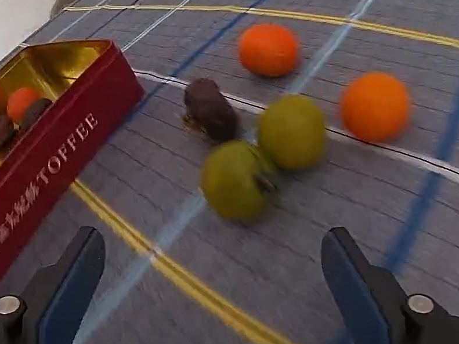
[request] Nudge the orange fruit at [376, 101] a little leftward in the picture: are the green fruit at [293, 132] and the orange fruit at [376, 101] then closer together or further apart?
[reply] closer together
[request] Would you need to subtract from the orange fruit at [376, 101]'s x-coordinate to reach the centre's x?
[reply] yes
